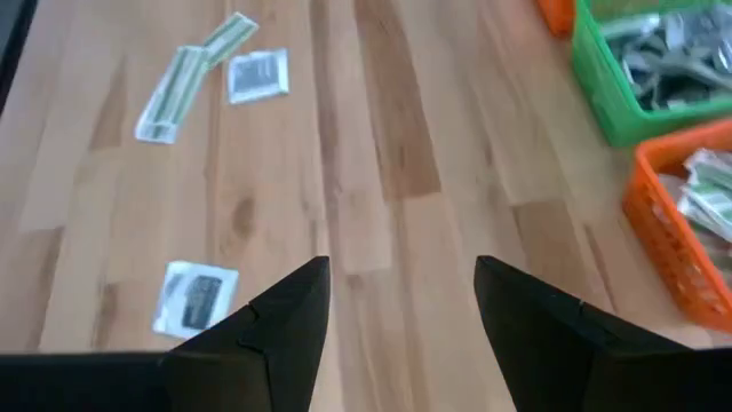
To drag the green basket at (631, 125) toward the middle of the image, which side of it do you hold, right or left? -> left
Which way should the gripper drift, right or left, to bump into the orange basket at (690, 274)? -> right
